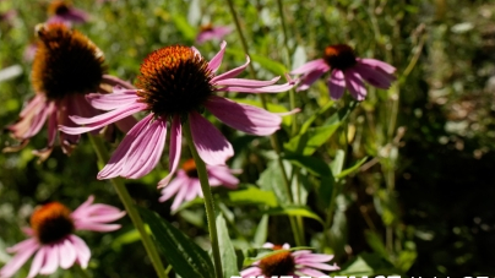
The orange spiky flower center located at 65,63 has a width of 3.6 centimetres.
The nearer to the camera, of the orange spiky flower center located at 65,63 and the purple coneflower located at 177,105, is the purple coneflower.
The overall length of the purple coneflower located at 177,105 works out to 9.4 centimetres.
The pink petal located at 102,119 sits 27.1 centimetres from the camera.
